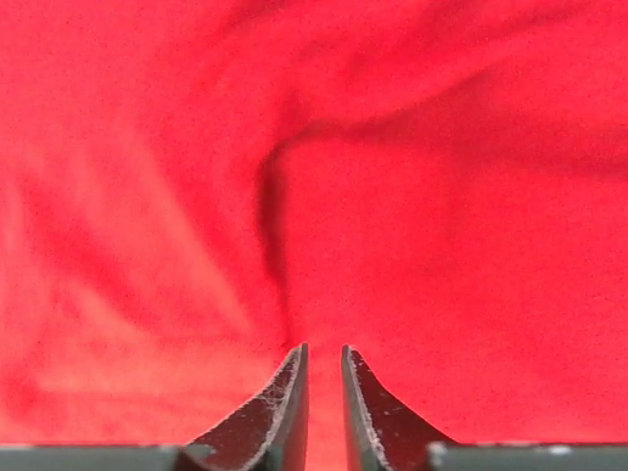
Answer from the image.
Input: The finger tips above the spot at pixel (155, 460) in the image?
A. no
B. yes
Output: B. yes
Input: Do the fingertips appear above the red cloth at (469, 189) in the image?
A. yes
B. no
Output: B. no
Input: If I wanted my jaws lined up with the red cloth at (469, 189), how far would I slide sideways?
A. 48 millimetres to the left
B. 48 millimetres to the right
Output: B. 48 millimetres to the right
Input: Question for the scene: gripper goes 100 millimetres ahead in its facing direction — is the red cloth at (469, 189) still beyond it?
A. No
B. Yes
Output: A. No
